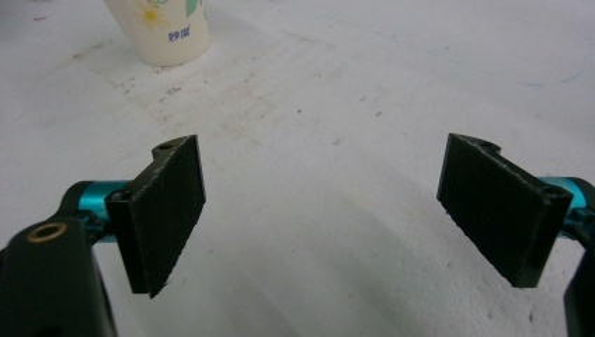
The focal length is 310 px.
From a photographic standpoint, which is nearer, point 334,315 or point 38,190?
point 334,315

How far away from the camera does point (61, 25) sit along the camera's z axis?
260mm

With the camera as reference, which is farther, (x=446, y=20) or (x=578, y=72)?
(x=446, y=20)

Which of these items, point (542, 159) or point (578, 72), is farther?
point (578, 72)

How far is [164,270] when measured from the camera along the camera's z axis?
0.079 metres

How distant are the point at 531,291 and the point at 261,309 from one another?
0.098 metres

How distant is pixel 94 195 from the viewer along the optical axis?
7.6 centimetres

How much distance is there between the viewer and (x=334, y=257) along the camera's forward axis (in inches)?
4.78

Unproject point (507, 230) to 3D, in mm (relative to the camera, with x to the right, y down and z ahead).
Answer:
(54, 16, 77)

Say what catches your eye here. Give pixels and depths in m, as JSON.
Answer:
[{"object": "cup", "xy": [164, 27], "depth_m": 0.189}]

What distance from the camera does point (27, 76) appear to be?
0.695 feet

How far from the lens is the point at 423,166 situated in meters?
0.147

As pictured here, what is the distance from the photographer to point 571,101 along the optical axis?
17.0 centimetres

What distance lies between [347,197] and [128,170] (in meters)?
0.110

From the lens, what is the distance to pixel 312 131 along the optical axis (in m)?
0.165

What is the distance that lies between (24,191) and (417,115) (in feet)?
0.673

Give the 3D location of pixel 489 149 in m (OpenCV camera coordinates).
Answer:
(0.055, -0.005, 0.087)

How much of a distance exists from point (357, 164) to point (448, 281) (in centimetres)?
6.3
